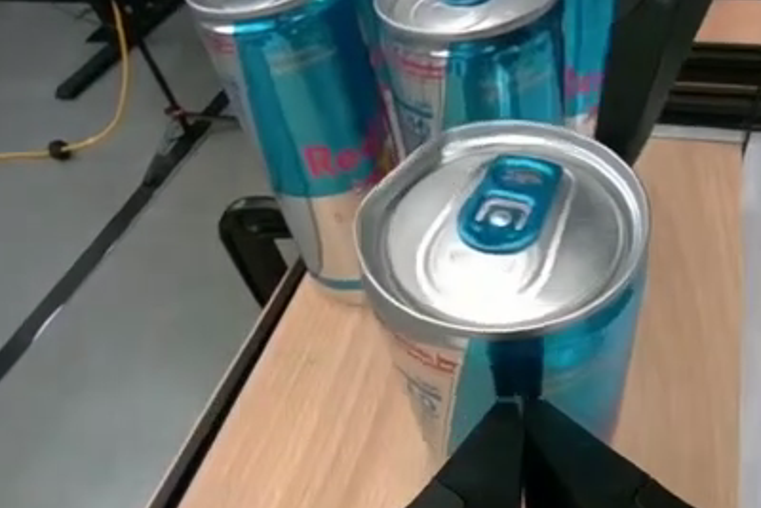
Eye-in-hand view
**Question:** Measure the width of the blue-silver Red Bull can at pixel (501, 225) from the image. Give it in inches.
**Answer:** 1.8 inches

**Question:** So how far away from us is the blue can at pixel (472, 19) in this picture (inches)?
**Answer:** 6.2 inches

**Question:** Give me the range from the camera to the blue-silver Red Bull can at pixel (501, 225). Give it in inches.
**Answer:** 4.2 inches

